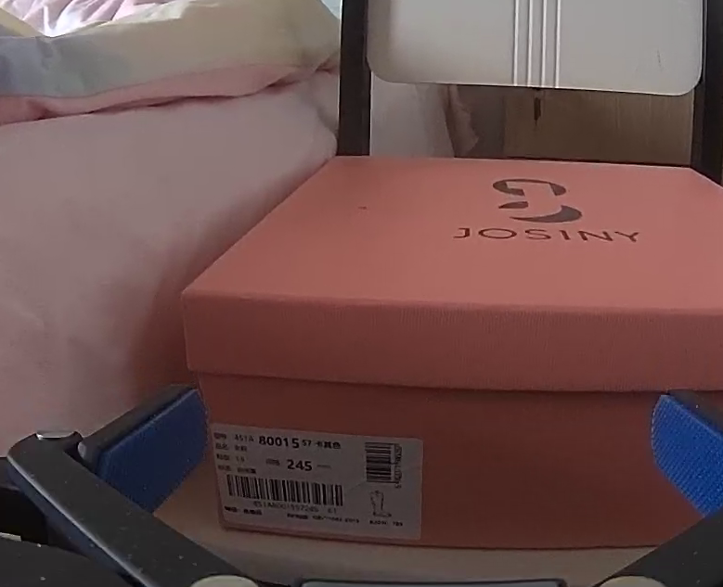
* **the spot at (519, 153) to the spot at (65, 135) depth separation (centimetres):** 61.2
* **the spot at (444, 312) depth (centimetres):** 24.5
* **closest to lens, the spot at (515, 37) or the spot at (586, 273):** spot at (586, 273)
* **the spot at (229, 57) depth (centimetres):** 50.2
